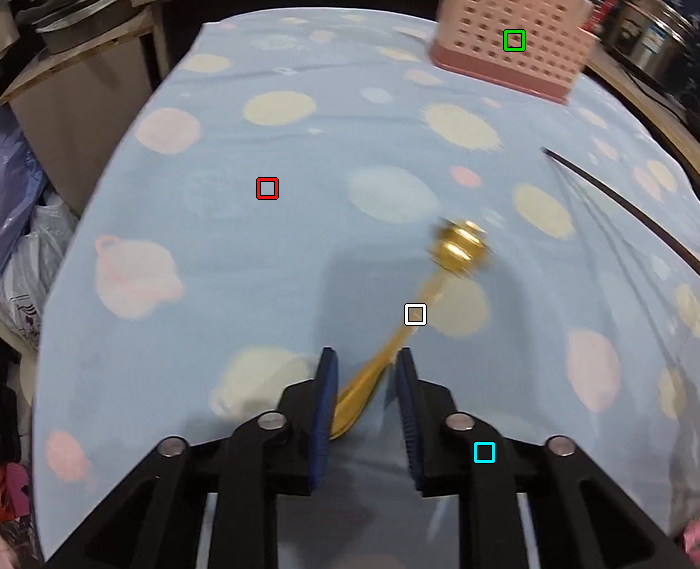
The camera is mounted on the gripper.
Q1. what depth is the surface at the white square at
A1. 145 millimeters

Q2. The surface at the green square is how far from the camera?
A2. 257 millimeters

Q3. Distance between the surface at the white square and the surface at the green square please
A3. 327 millimeters

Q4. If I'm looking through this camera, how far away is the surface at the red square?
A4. 173 millimeters

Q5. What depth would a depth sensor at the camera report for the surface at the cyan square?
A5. 65 millimeters

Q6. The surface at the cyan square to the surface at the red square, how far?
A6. 158 millimeters

